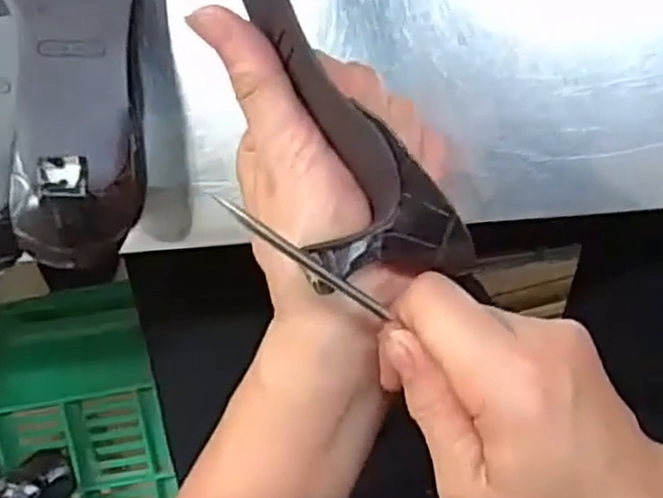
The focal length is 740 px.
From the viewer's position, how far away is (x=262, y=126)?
0.257m

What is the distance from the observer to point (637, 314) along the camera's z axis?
434mm

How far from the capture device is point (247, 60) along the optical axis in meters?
0.253

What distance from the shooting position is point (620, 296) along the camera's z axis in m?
0.444

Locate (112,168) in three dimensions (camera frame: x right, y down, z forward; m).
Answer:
(-0.093, -0.036, 0.344)

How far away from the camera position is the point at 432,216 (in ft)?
0.790

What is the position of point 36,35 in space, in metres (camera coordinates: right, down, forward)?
(-0.126, -0.094, 0.347)

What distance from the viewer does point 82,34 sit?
34.8 cm

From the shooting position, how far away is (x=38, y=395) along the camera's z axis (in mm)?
679

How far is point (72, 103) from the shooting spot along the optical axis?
345mm

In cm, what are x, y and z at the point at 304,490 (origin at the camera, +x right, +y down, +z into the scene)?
(-0.8, 8.8, 27.8)

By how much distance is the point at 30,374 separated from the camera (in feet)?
2.231
